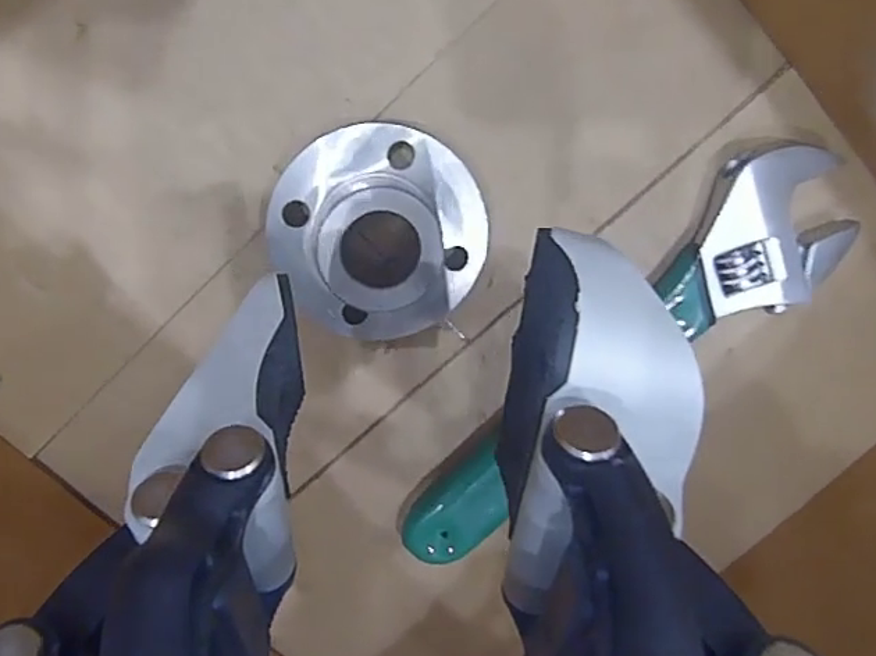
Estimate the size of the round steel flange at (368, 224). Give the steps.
Actual size ≈ 5.6 cm
Edges: (285, 169), (468, 291)
Size in the image = √((468 - 285)² + (291 - 169)²) = 220 px
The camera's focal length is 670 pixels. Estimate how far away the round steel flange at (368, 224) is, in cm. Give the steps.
Depth = focal length · actual size / size in the image = 670 · 5.6 / 220 = 17.1 cm
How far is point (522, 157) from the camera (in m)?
0.172
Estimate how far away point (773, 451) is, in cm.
19.7
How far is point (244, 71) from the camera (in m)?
0.163
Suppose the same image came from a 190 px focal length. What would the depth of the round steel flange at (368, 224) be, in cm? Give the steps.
Depth = focal length · actual size / size in the image = 190 · 5.6 / 220 = 4.8 cm
